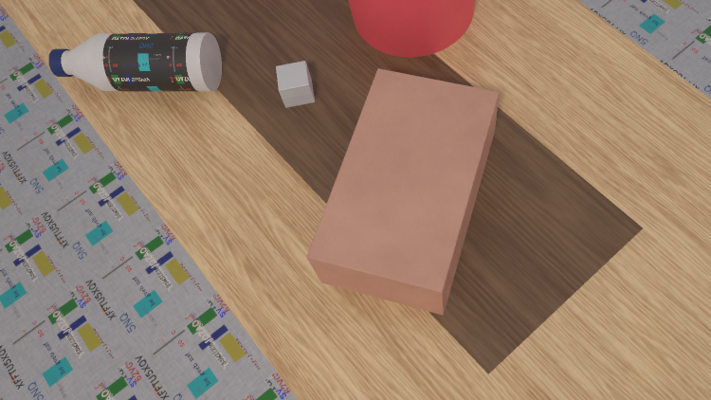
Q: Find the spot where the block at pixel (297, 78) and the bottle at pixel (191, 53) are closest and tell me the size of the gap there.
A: Roughly 7.3 centimetres.
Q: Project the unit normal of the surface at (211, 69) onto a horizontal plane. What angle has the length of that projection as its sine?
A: Roughly 90 deg.
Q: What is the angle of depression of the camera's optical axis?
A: Roughly 62 deg.
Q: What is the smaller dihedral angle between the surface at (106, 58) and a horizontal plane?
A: Roughly 30 deg.
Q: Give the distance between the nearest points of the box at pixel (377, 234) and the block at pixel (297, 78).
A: Roughly 7.7 centimetres.
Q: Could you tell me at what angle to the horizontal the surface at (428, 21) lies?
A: Roughly 89 deg.
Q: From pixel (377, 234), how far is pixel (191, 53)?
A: Roughly 29.2 centimetres.
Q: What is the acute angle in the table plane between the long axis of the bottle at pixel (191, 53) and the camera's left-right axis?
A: Roughly 5 deg.
